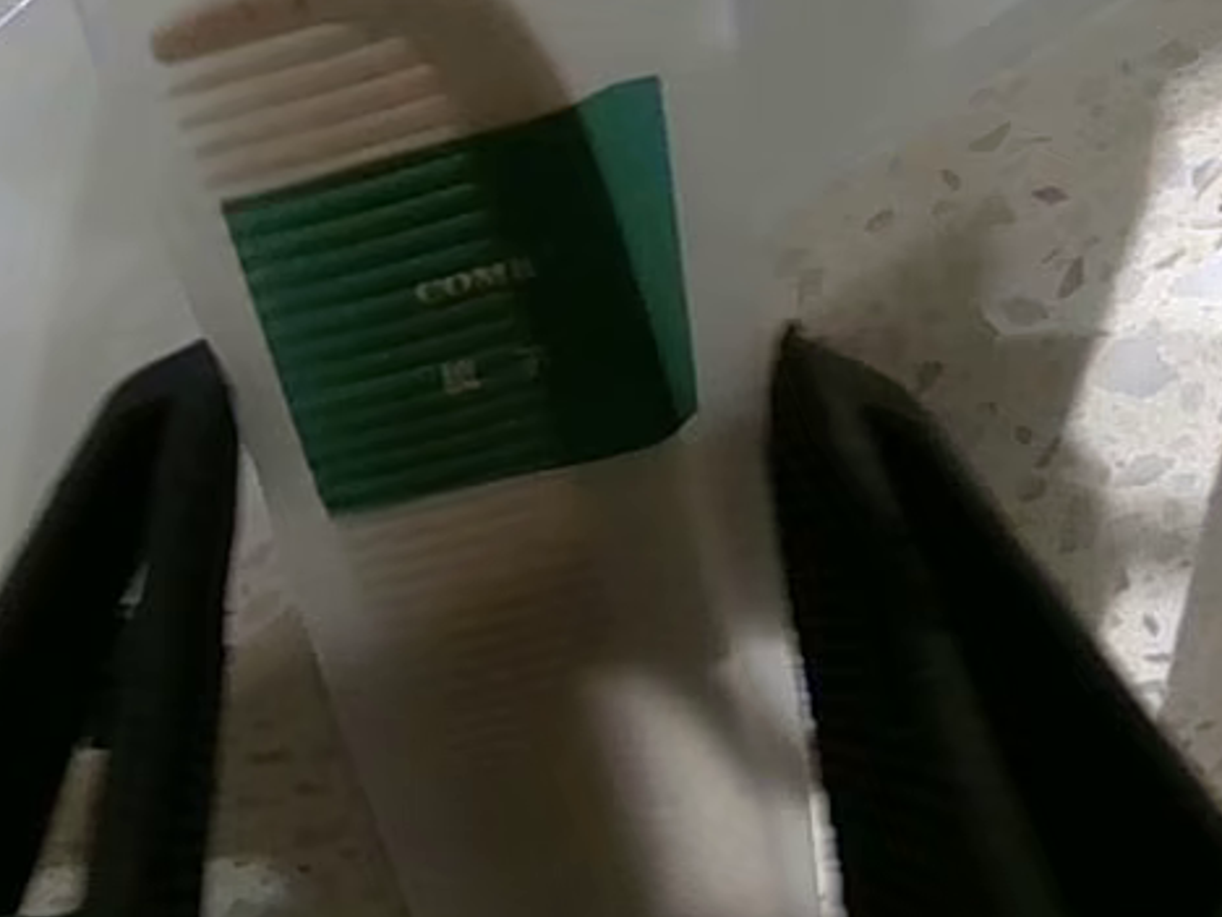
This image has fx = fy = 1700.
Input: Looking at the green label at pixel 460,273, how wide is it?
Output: 3.0 centimeters
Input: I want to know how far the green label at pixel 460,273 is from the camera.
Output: 11.7 centimeters
